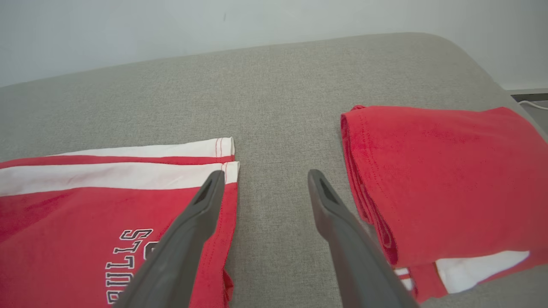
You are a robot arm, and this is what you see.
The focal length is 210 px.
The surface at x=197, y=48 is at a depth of 50.0 cm.
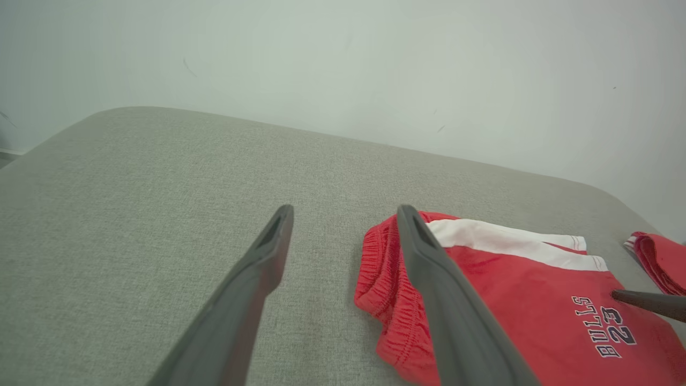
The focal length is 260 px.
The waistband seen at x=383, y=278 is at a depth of 18.8 cm.
